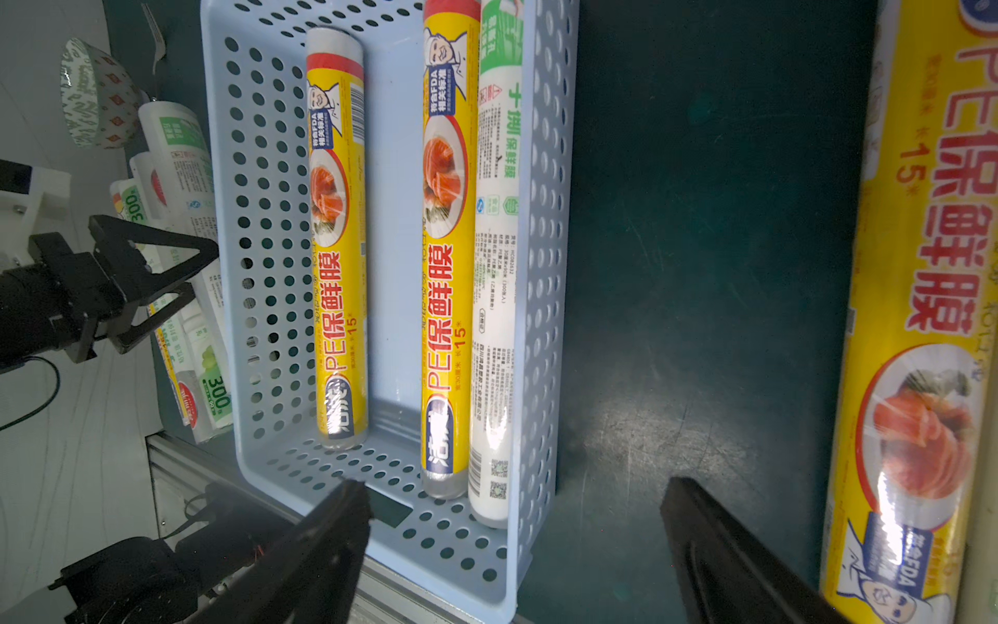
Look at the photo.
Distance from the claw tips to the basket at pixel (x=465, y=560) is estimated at 0.143 m.
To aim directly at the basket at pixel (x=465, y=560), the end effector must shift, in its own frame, down.
